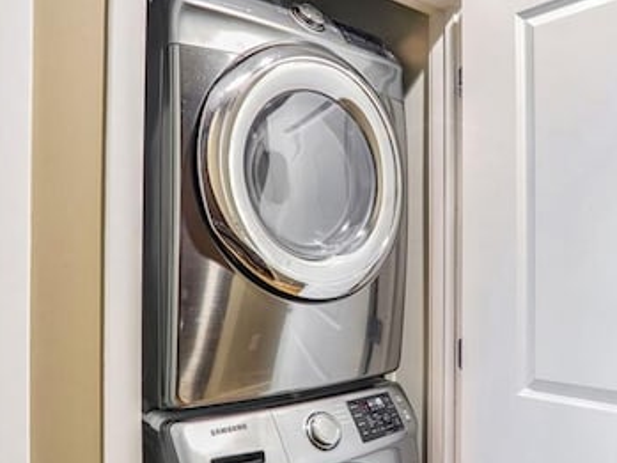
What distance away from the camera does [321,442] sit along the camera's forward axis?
118 cm

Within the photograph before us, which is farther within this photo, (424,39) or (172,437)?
(424,39)

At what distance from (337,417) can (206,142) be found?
0.69 m

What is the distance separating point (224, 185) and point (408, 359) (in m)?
0.81

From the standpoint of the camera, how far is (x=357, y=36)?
1.45m

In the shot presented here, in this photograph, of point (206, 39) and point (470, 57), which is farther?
point (470, 57)

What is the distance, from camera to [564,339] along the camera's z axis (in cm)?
122

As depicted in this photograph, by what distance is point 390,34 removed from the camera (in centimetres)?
172

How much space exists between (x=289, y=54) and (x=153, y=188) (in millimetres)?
420

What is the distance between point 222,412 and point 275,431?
0.40 feet

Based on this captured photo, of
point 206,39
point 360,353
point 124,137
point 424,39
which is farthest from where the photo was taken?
point 424,39

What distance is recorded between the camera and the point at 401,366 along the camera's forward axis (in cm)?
160

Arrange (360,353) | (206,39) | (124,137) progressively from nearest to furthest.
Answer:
1. (124,137)
2. (206,39)
3. (360,353)

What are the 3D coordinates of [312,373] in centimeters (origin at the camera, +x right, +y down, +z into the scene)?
(1, 33, 126)

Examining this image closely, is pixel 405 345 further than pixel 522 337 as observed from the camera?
Yes

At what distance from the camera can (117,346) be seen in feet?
3.05

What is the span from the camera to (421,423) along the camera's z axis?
1517 mm

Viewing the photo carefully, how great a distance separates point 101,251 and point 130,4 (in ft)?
1.39

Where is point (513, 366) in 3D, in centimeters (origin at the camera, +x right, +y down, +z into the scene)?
(50, 33, 130)

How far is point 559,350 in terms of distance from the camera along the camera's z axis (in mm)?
1228

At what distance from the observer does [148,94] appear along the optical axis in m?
1.16

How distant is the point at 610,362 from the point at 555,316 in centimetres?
15

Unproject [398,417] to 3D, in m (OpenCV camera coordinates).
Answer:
(0.23, 0.48, 1.37)
